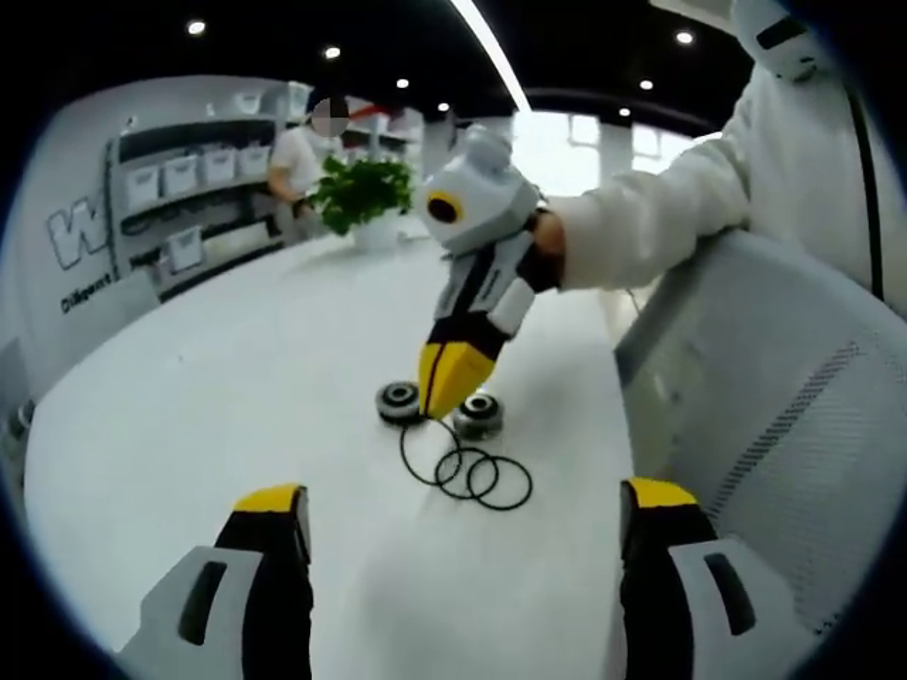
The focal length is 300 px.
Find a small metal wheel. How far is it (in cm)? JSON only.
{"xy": [479, 417], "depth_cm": 21.6}
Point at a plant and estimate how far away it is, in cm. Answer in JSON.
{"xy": [357, 191], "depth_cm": 70.8}
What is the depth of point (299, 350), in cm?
34.1
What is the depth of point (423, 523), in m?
0.159
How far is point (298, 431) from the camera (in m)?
0.222
